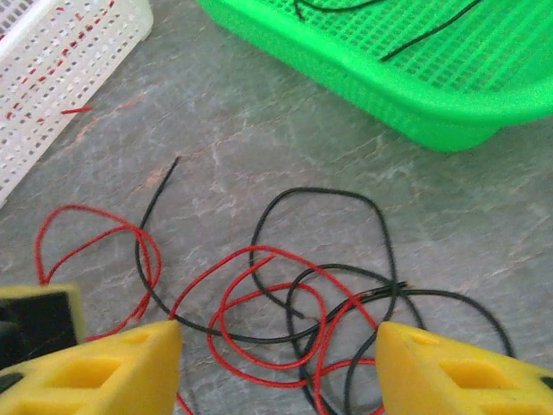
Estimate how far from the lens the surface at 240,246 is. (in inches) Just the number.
10.4
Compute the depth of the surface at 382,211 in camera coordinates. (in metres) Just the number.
0.246
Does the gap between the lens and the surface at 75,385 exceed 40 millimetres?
Yes.
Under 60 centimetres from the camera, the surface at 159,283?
Yes.
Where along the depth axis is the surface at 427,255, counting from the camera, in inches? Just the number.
9.0
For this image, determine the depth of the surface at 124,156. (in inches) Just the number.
13.0
